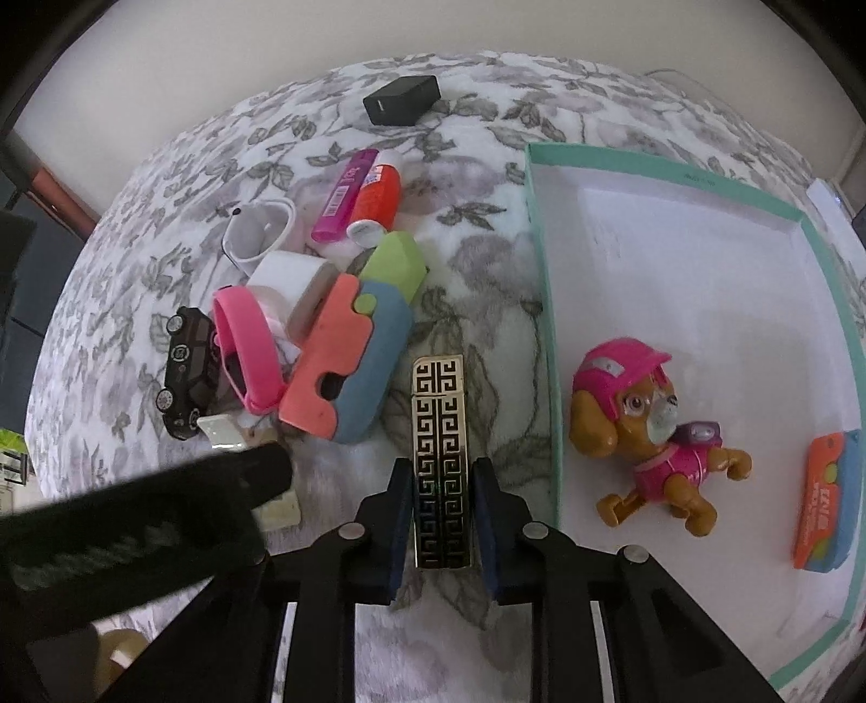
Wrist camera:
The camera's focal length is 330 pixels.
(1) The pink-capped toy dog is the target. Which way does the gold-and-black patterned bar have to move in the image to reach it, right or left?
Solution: right
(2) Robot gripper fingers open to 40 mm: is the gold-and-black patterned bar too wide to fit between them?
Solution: No.
